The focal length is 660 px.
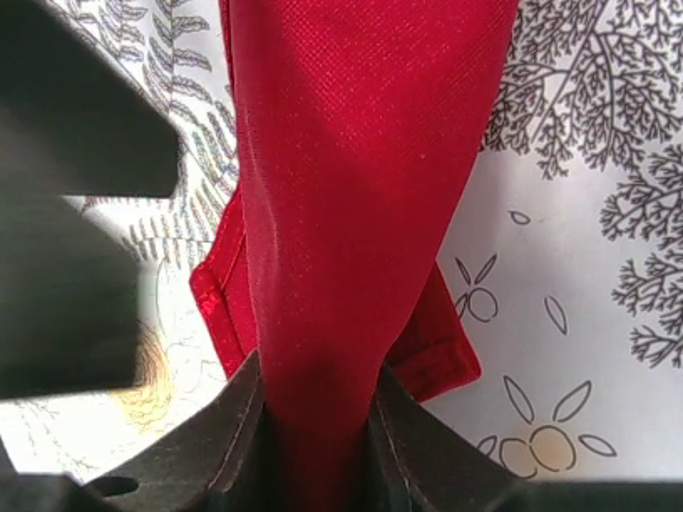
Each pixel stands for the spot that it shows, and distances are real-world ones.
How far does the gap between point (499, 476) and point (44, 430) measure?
22.8cm

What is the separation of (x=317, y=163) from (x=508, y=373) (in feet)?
0.213

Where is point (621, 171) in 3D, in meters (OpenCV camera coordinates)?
(0.048, -0.014, 0.114)

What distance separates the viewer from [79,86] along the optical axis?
0.110 meters

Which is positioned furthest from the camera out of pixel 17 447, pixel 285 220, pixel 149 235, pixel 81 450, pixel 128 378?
pixel 17 447

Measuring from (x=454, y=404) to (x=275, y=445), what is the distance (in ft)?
0.168

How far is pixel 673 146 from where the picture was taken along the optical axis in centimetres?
10.8

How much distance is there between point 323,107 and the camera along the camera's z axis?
3.68 inches

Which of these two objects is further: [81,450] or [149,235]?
[81,450]

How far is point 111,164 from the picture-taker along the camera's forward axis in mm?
116

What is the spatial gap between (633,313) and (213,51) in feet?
0.373

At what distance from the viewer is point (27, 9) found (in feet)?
0.338

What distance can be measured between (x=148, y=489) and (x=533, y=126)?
90mm

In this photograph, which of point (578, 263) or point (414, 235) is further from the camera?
point (578, 263)

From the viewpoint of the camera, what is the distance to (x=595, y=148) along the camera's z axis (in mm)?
116

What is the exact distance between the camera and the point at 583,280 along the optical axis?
0.121 meters

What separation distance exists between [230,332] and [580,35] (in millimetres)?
107

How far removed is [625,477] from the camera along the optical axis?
0.122 meters

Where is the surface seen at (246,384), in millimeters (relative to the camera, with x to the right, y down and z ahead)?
(-17, 23, 117)

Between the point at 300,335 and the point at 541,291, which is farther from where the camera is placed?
the point at 541,291

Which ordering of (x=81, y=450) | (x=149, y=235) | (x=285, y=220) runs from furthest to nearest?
(x=81, y=450) → (x=149, y=235) → (x=285, y=220)

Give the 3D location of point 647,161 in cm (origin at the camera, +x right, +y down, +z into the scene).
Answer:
(5.1, -1.6, 11.1)

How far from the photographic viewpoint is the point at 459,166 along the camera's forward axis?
102 millimetres
